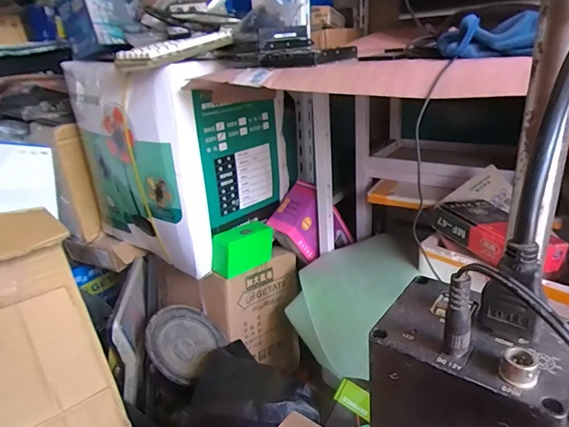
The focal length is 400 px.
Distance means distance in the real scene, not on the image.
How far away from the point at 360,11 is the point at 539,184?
1.362m

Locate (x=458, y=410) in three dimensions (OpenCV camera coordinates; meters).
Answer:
(0.062, 0.070, 0.141)

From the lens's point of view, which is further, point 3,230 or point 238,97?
point 238,97

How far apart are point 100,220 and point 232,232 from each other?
1.759 ft

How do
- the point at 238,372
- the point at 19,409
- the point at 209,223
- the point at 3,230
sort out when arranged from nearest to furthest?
the point at 19,409 → the point at 3,230 → the point at 238,372 → the point at 209,223

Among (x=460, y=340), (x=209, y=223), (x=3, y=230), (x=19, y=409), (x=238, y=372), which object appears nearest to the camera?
(x=460, y=340)

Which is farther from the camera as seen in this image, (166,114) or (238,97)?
(238,97)

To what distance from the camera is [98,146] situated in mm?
1103

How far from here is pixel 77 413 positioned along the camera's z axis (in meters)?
0.690

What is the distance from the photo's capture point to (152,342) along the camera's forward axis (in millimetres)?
924

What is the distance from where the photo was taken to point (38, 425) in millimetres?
656

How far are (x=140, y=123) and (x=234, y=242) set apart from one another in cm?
35.0

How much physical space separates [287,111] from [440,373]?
100.6cm

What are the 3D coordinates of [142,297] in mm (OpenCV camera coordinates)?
(-366, 215, 1025)

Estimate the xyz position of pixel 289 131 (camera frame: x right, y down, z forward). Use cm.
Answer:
(1.3, -22.6, 110.6)

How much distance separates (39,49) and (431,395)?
237.0 centimetres

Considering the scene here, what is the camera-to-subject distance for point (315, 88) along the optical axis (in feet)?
2.057

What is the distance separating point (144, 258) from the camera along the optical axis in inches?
47.57

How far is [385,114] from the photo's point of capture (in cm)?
129.1

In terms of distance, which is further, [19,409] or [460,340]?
[19,409]

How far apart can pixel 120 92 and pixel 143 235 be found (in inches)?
16.64

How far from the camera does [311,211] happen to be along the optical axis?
1.081 m

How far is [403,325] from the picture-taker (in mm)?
159
